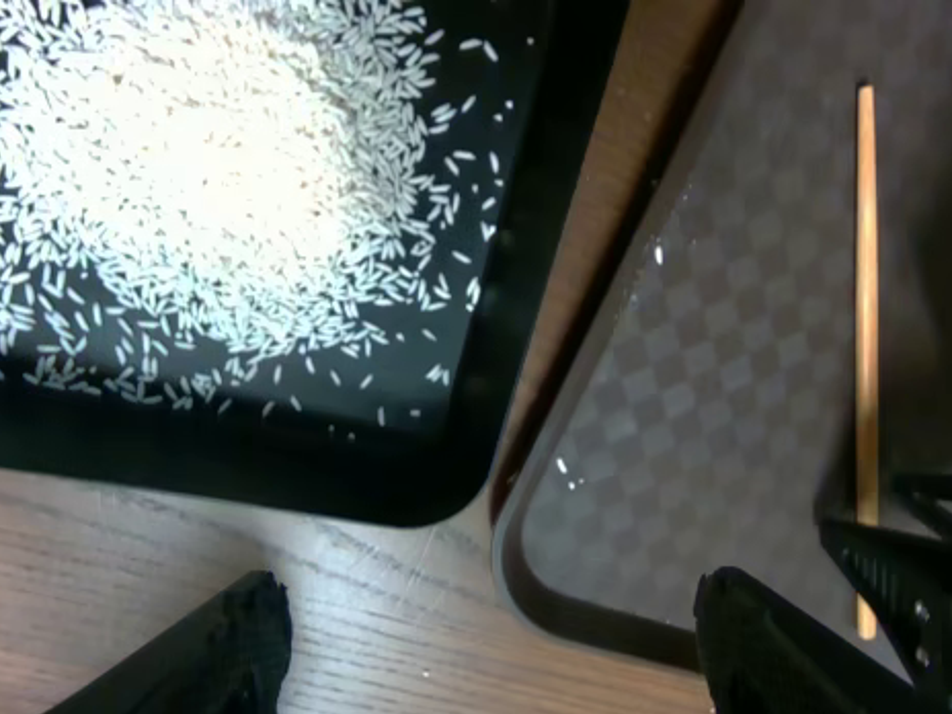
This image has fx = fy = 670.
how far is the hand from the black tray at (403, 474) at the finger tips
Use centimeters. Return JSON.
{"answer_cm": 14.2}
